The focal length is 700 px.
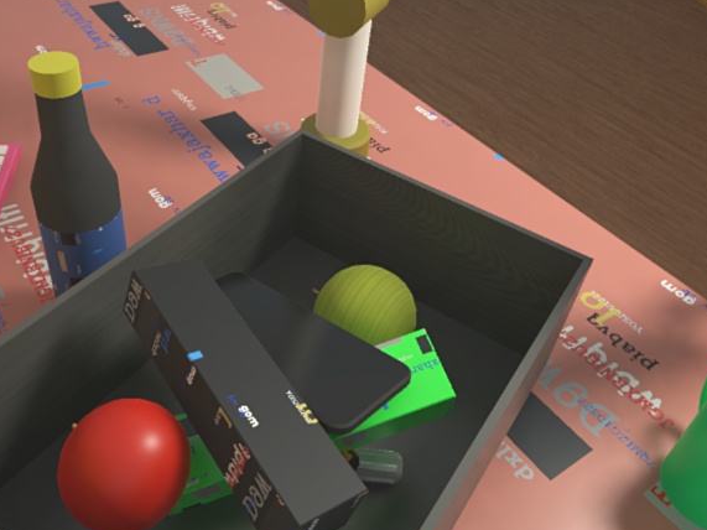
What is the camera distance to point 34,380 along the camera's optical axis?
43.7 cm

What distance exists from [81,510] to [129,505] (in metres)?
0.026

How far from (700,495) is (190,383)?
0.349 meters

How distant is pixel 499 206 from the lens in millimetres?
750

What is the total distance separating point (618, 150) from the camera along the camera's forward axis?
2.467 m

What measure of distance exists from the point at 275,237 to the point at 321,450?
0.296m

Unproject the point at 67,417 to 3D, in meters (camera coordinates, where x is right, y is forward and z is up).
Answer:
(-0.201, 0.486, -0.107)

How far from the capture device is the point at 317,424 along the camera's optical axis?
38.8 centimetres

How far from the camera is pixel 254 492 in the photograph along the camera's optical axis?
0.363 meters

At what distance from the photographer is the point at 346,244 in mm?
640

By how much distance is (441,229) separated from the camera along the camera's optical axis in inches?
22.41

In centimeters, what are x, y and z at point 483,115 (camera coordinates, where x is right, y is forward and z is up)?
(47.1, 254.6, 54.2)

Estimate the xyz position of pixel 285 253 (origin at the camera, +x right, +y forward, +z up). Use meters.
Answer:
(-0.064, 0.654, 0.011)

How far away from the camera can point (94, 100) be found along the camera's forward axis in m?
0.816

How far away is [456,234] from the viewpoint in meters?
0.564

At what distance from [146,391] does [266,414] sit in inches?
7.17
